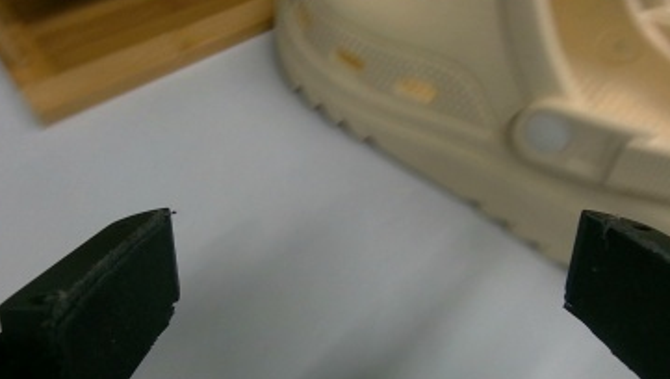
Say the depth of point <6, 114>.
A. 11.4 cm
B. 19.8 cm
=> B
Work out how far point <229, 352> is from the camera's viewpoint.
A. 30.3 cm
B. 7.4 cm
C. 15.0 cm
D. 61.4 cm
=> C
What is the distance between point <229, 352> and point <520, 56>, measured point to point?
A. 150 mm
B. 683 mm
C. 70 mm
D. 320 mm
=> A
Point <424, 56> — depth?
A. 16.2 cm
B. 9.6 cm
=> A
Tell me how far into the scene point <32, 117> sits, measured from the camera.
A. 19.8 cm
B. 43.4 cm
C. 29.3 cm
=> A
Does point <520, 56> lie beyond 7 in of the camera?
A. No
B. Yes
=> A
